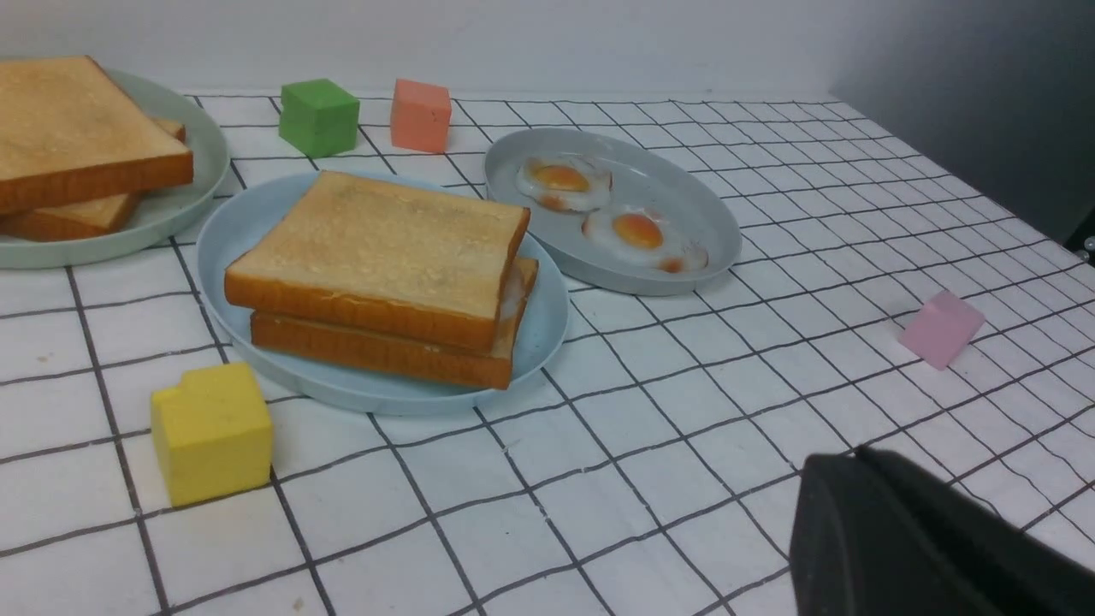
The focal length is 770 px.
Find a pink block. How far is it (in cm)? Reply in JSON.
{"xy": [944, 326], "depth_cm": 51.1}
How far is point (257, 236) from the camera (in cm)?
41.5
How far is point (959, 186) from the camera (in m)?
0.832
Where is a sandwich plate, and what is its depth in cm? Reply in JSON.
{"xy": [359, 390], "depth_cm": 33.3}
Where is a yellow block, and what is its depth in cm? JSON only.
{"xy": [210, 413], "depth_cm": 28.0}
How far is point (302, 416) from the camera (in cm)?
33.5
